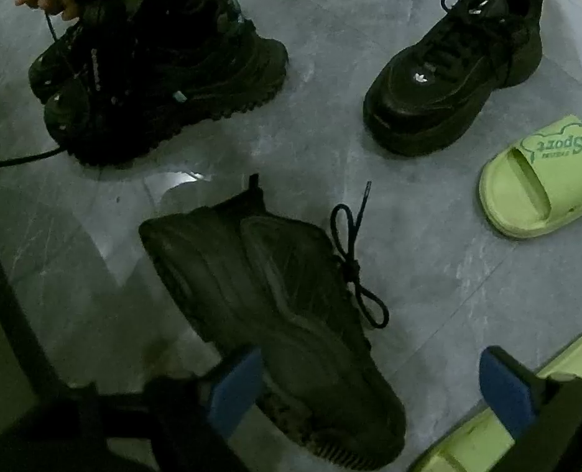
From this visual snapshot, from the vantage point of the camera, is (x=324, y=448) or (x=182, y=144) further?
(x=182, y=144)

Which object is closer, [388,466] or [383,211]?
[388,466]

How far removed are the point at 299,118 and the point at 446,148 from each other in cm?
16.2

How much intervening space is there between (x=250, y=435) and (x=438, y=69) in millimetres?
375

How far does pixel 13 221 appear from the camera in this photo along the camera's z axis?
1.680ft

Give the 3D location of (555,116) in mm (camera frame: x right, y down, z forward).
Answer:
(296, -143, 460)

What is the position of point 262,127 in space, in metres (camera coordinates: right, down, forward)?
(-0.034, -0.119, 0.504)

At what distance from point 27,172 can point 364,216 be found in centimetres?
43.2

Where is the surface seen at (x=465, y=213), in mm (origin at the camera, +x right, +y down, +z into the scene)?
(169, -23, 432)

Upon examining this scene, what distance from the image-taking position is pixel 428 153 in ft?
1.480

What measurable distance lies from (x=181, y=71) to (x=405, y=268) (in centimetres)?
29.9

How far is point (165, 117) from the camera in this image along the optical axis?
1.597 feet

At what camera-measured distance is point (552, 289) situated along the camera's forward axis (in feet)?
1.277

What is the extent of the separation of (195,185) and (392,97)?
0.720 feet

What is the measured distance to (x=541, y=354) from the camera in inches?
14.51

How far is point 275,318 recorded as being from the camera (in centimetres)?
33.4

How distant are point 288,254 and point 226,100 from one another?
22.4cm

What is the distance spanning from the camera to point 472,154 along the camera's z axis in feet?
1.495

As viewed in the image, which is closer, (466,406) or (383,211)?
(466,406)

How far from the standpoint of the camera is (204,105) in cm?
49.0

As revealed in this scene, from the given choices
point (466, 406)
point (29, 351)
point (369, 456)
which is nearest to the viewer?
point (369, 456)

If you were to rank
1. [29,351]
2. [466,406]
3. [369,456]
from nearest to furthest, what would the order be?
[369,456]
[466,406]
[29,351]

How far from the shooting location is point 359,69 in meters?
0.517
